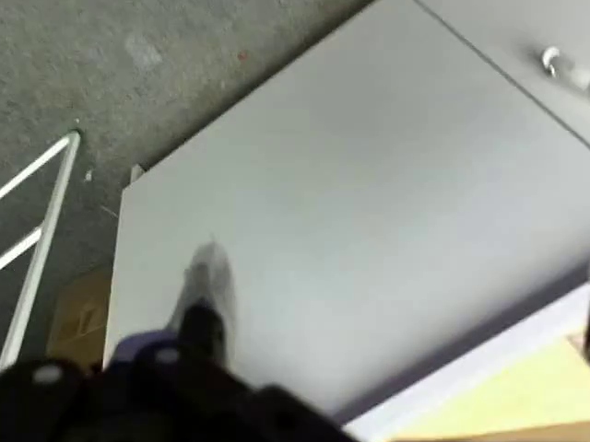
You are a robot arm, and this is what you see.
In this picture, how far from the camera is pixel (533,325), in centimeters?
Close to 51.5 cm.
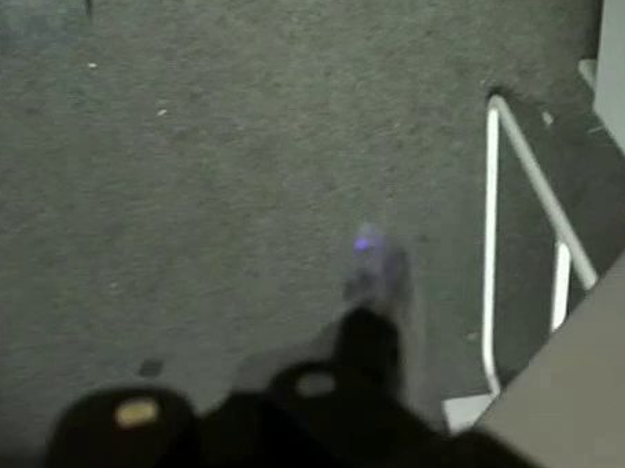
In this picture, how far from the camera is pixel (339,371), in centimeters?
Close to 12.0 cm.
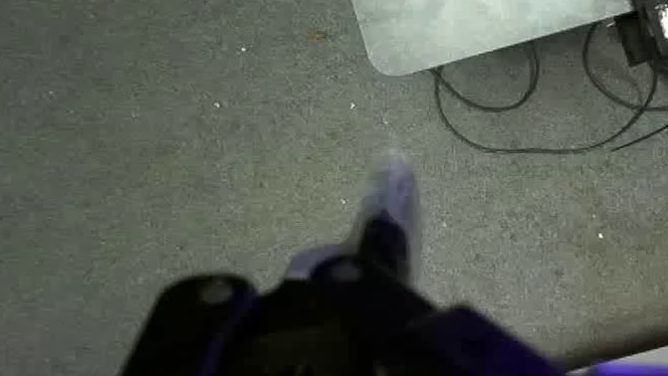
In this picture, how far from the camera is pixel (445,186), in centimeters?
Close to 124.2 cm.
